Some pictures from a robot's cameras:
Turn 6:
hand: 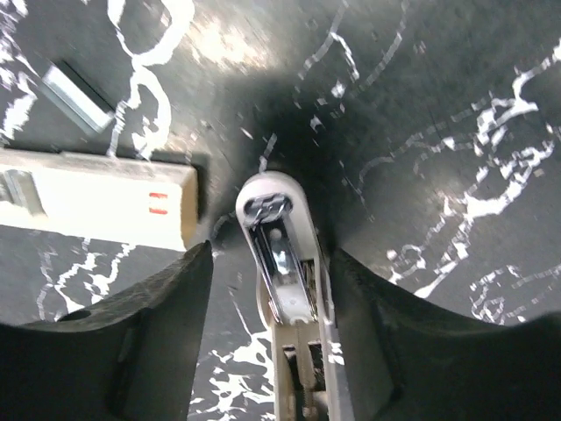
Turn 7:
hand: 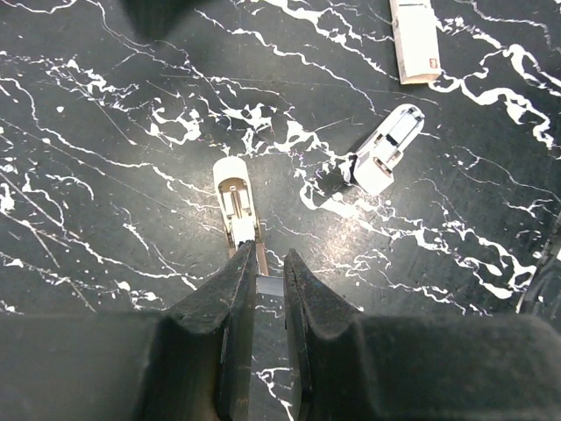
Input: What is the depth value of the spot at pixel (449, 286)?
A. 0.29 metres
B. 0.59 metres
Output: A.
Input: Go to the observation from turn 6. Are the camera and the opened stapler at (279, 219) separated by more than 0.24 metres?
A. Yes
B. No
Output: B.
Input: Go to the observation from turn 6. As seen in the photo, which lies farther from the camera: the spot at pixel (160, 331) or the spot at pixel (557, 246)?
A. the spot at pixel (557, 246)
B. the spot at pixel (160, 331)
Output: A.
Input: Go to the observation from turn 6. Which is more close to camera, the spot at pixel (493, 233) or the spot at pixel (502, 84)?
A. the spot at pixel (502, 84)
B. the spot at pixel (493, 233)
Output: A.
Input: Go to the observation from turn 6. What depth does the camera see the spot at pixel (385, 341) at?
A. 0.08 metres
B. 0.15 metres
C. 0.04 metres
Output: A.
